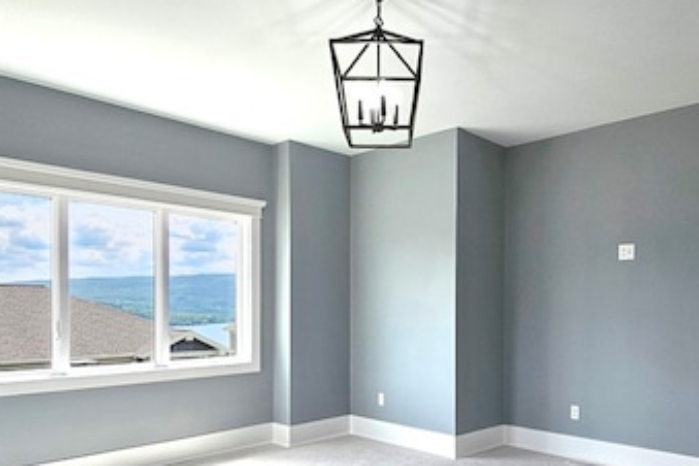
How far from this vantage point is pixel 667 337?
3.85 meters

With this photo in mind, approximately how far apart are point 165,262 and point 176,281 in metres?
0.18

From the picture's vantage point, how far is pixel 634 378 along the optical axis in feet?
13.1

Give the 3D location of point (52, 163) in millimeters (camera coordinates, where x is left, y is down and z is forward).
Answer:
(2042, -434, 4271)

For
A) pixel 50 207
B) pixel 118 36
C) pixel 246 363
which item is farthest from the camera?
pixel 246 363

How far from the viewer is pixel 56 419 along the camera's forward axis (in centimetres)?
402

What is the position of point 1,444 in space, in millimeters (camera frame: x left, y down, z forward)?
(2280, 1430, 3784)

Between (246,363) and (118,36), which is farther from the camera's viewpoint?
(246,363)

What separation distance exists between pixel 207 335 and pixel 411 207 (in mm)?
2157

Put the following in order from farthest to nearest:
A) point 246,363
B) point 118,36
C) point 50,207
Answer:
point 246,363
point 50,207
point 118,36

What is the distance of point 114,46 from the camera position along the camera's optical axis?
3592 mm

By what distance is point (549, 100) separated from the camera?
4.03 meters

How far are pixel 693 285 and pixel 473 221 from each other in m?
1.84

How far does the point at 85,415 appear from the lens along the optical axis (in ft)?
13.6

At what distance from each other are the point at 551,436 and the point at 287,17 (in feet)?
12.4

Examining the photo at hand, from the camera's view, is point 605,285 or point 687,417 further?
point 605,285

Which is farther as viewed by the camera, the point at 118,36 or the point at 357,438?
the point at 357,438

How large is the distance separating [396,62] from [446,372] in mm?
2511

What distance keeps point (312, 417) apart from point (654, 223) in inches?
136

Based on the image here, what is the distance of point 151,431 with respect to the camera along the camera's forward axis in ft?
14.5

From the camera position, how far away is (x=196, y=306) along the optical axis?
497cm

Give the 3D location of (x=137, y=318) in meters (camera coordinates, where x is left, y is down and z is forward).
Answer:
(1.67, 0.73, 4.61)

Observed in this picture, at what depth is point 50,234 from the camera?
13.9 ft
